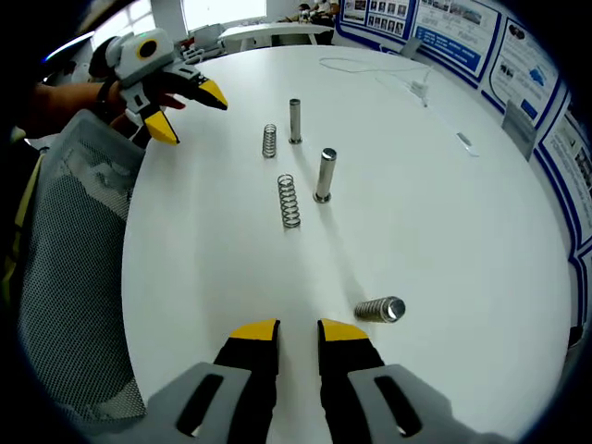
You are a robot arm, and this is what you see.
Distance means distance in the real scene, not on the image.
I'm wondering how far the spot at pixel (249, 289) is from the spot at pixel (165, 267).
90 mm.
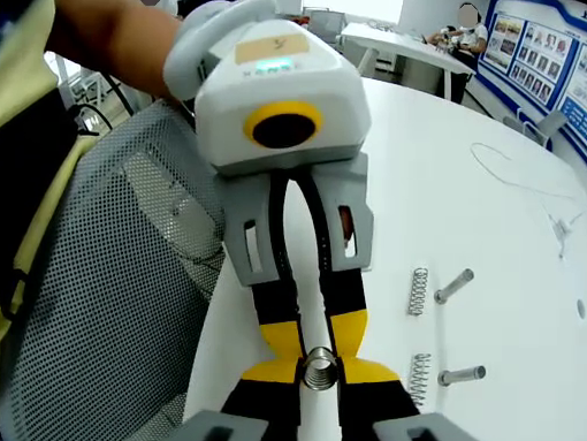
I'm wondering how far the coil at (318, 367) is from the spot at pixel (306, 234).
174 mm.
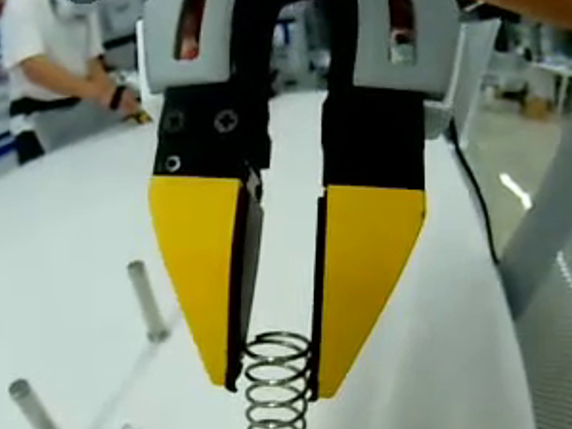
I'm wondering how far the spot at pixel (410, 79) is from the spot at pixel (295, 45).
3430 mm.
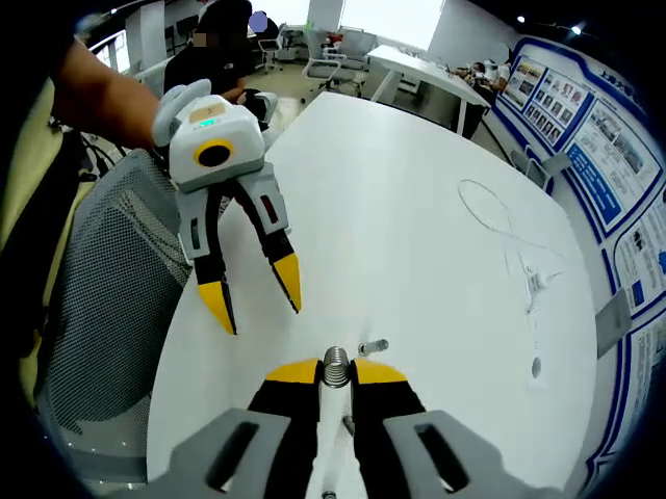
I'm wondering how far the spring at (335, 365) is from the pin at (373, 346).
95 mm.
